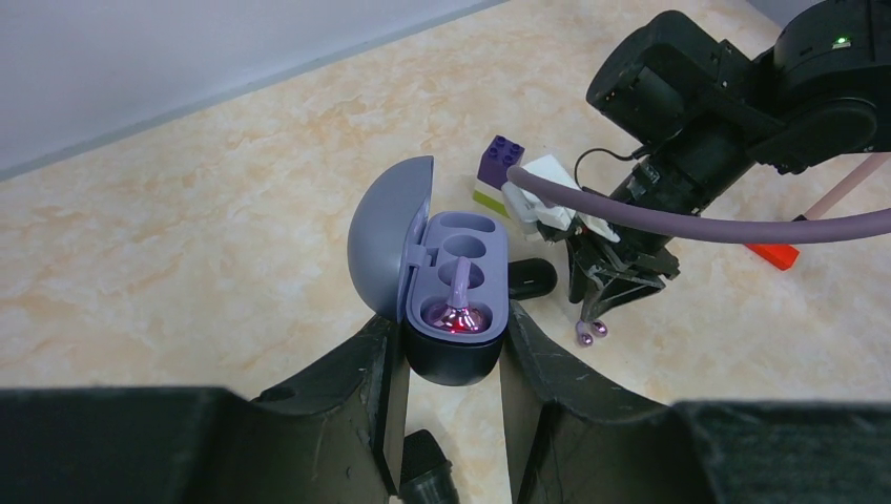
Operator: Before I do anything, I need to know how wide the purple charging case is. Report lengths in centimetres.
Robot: The real width of the purple charging case is roughly 5.8 cm.
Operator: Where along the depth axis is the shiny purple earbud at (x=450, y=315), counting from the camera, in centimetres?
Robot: Looking through the camera, the shiny purple earbud at (x=450, y=315) is about 11.5 cm away.
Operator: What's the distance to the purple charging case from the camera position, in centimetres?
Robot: The purple charging case sits 12.1 cm from the camera.
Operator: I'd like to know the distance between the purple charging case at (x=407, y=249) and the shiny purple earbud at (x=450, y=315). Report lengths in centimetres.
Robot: The 3D distance between the purple charging case at (x=407, y=249) and the shiny purple earbud at (x=450, y=315) comes to 2.1 cm.
